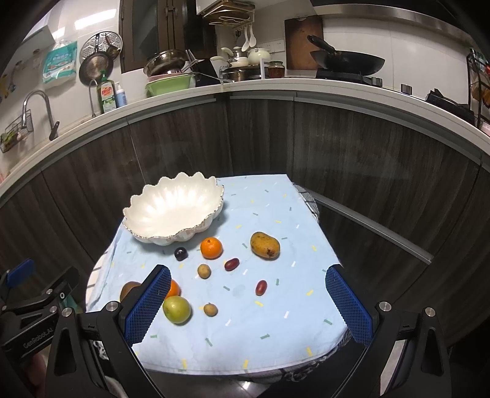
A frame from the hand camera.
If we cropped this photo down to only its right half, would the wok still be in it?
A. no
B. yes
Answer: B
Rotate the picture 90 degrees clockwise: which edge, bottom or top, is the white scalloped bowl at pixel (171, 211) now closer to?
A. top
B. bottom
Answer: A
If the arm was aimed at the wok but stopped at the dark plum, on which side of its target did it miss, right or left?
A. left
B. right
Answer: A
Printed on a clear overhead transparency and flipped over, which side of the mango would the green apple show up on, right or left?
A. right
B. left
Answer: A
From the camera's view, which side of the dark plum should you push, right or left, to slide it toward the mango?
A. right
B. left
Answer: B
